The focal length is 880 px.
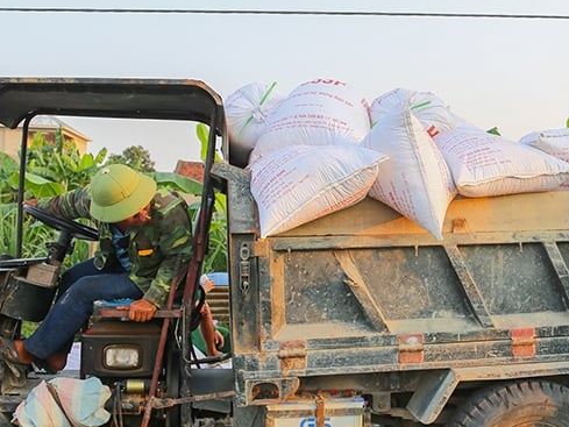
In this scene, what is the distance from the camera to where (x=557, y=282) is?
408 centimetres

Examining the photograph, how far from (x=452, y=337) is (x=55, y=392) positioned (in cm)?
181

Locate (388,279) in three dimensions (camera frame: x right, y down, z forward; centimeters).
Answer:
(47, 30, 396)

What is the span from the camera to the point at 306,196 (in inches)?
145

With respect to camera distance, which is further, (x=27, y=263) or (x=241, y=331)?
(x=27, y=263)

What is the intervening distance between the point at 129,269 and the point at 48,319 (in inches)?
18.9

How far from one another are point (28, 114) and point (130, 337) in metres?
1.35

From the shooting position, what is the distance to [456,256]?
157 inches

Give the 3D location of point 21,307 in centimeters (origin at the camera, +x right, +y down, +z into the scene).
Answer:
(-132, 47, 442)

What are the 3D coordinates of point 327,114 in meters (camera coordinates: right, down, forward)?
(0.21, -0.48, 4.30)

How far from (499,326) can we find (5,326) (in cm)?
240

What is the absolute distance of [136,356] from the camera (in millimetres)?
4108

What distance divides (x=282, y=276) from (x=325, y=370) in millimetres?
451

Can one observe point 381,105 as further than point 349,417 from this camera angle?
Yes

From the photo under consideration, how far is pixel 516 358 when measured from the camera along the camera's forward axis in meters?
3.97

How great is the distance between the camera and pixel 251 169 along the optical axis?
12.8ft

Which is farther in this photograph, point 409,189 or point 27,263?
point 27,263

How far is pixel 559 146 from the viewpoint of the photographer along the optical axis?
14.0 ft

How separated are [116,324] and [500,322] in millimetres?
1779

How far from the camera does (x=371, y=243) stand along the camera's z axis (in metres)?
3.92

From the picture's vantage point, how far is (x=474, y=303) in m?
3.97
